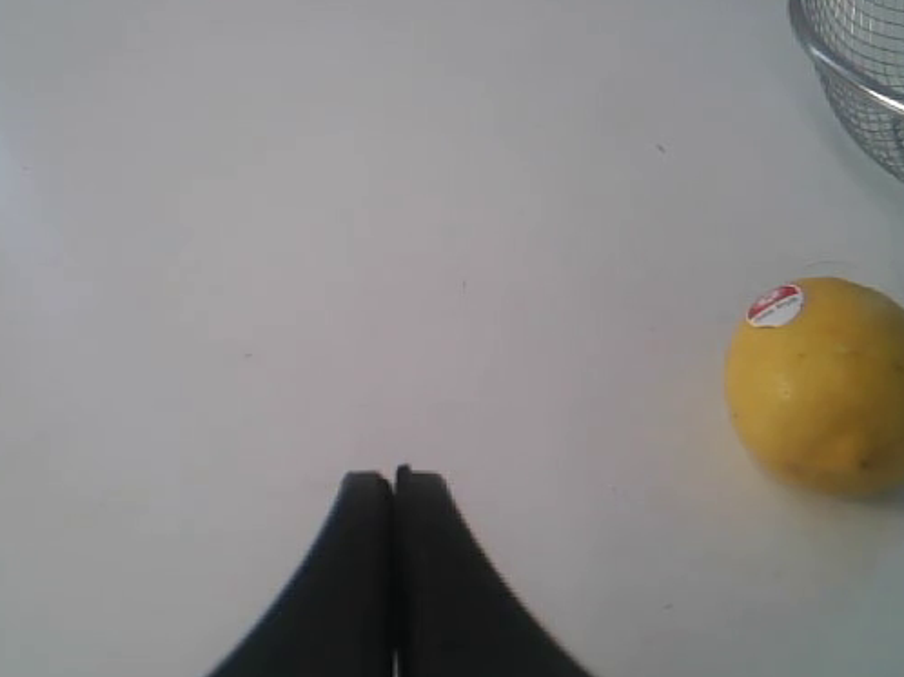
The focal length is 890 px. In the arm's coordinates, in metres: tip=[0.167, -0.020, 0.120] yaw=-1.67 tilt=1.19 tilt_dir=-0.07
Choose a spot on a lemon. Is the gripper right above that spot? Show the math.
Lemon: at (837, 383)
Going straight down, the gripper lands: below the picture
Error right in the picture ≈ 0.115 m
Error up in the picture ≈ 0.096 m
Picture right, in the arm's axes = (cos(yaw), sin(yaw)) = (cos(-1.67), sin(-1.67)) = (-0.099, -0.995)
Picture up, in the arm's axes = (-sin(yaw), cos(yaw)) = (0.995, -0.099)
Move = error right × picture right + error up × picture up = 0.115 × (-0.099, -0.995) + 0.096 × (0.995, -0.099) = (0.084, -0.124) m
Goal = tip + move = (0.167, -0.020) + (0.084, -0.124) = (0.251, -0.144) m
Length of the move = √(0.084² + (-0.124)²) = 0.150 m
Lined up (within 0.02 m)? 0.150 ≥ 0.02, so no
